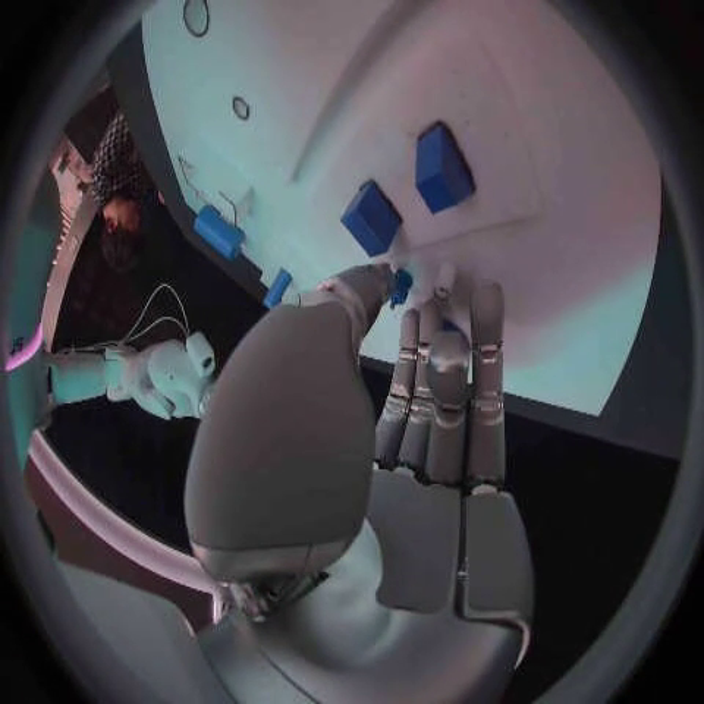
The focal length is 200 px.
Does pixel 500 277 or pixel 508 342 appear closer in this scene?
pixel 500 277

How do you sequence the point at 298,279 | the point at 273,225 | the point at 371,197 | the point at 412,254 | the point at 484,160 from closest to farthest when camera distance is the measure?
the point at 484,160 → the point at 371,197 → the point at 412,254 → the point at 273,225 → the point at 298,279

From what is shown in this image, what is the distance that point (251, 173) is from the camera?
0.109m

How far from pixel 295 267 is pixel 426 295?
14.2cm

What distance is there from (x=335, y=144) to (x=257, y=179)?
0.081 m

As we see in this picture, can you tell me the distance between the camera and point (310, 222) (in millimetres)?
124

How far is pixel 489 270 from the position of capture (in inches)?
3.08

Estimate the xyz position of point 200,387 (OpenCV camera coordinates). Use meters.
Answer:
(-0.246, 0.046, 0.259)

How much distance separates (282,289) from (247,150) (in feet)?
0.405

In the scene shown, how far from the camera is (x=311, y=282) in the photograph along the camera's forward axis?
0.208 metres

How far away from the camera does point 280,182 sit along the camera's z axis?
0.105 meters

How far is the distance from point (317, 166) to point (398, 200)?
1.73 inches

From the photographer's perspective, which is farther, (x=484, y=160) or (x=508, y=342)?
(x=508, y=342)

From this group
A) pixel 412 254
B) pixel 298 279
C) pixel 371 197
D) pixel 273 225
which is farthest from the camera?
pixel 298 279

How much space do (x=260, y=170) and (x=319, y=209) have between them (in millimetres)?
49

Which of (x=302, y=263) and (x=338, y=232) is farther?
(x=302, y=263)

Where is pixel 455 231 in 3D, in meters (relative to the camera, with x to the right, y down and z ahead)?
(0.041, -0.040, 0.070)

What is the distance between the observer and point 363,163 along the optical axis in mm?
68

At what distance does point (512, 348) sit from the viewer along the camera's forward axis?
0.108 m

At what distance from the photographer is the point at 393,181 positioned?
0.067 m

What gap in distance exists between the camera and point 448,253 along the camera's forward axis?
3.37 inches

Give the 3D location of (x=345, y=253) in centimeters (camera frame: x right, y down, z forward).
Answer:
(-0.6, -5.5, 13.2)

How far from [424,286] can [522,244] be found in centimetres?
6.3
